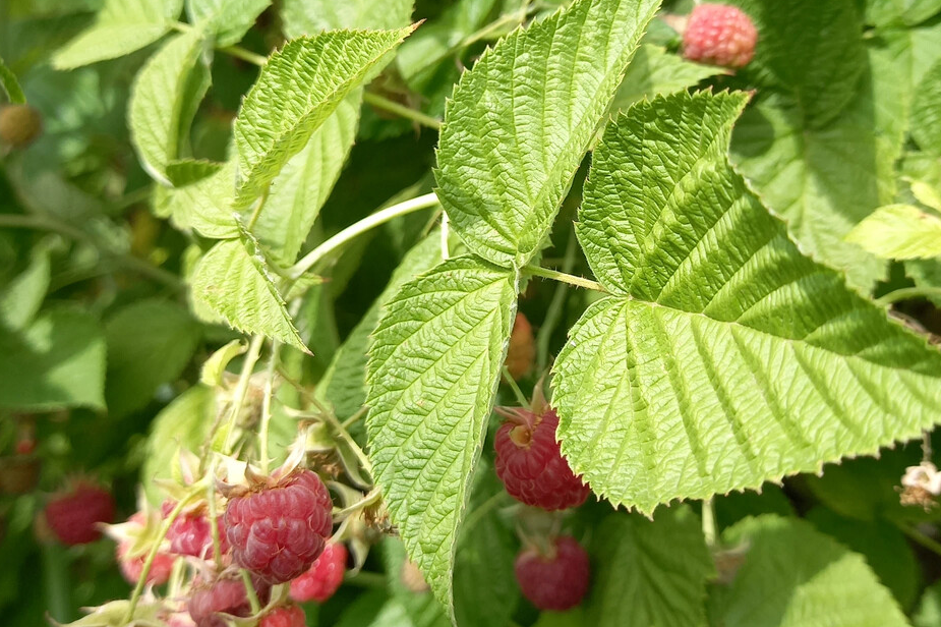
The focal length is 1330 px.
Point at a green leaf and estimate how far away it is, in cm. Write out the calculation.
Position in the image: (725, 332)
Opposite edges: (583, 196), (869, 453)
Size in pixels = sqrt((869 - 583)^2 + (453 - 196)^2) = 385 px
Real size ≈ 6.0 cm
Distance from the camera = focal length * real size / size in pixels = 1330 * 6.0 / 385 = 20.7 cm
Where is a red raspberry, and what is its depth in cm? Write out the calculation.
Position in the image: (280, 526)
Opposite edges: (238, 565), (322, 483)
Size in pixels = sqrt((322 - 238)^2 + (565 - 483)^2) = 117 px
Real size ≈ 1.9 cm
Distance from the camera = focal length * real size / size in pixels = 1330 * 1.9 / 117 = 21.6 cm
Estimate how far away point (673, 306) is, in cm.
21.9
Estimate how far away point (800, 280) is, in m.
0.201
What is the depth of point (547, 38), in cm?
21.6
